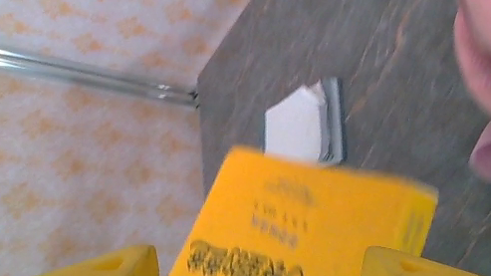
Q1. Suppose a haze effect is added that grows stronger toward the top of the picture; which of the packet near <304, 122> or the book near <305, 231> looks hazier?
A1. the packet

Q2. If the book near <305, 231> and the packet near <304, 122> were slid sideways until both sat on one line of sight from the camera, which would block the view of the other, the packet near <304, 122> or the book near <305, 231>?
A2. the book

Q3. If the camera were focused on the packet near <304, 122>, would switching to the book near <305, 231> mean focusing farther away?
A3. no

